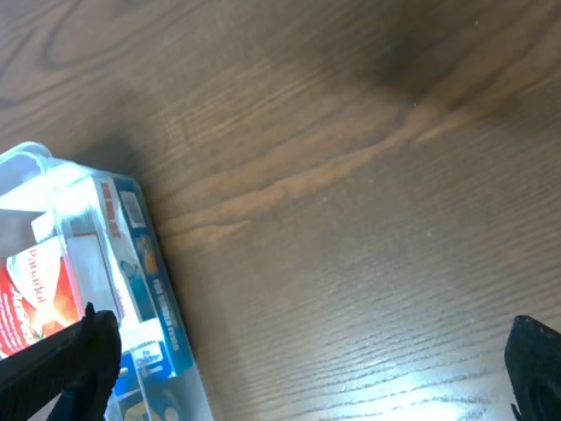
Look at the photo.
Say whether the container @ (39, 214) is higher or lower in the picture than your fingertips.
Higher.
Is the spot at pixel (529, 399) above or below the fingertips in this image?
Below.
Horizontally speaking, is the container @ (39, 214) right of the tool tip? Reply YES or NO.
NO.
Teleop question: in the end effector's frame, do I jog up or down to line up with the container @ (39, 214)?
Down.
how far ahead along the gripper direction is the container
0.236 metres.
